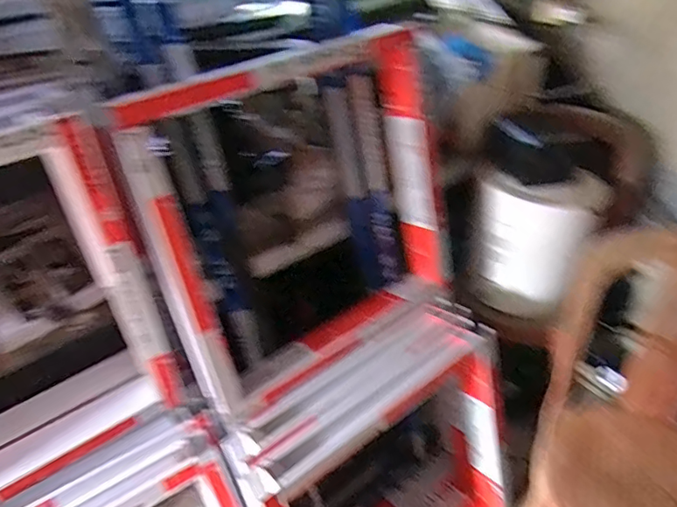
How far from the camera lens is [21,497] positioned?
0.860m

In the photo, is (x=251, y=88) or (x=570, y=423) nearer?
(x=251, y=88)

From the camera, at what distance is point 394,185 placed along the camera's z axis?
114.2cm

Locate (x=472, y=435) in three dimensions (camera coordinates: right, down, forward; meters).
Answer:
(0.322, 0.438, 1.257)

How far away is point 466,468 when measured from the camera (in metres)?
1.379

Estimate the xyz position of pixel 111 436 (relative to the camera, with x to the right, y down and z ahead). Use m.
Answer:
(-0.402, 0.325, 0.928)

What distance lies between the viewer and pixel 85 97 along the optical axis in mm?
751

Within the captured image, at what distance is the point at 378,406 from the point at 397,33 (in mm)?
691

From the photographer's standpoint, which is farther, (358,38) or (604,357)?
(604,357)

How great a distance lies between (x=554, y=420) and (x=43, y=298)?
107.2 centimetres

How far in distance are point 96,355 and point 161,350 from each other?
0.183 m

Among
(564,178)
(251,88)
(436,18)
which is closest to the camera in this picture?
(251,88)

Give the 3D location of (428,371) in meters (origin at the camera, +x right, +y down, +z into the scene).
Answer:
(0.182, 0.241, 1.064)

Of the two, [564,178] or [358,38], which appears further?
[564,178]

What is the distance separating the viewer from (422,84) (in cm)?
100.2

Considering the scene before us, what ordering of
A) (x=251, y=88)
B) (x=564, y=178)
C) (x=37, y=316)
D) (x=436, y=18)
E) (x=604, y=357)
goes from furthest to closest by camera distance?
(x=436, y=18), (x=604, y=357), (x=564, y=178), (x=37, y=316), (x=251, y=88)

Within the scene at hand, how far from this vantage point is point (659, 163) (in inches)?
53.79

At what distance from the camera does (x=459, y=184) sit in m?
1.421

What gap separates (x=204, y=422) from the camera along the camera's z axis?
98.8 centimetres

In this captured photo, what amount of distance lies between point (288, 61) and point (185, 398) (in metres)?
0.656

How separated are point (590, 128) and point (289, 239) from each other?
820 millimetres

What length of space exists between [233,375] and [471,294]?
0.713 meters

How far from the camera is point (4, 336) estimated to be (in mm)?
926
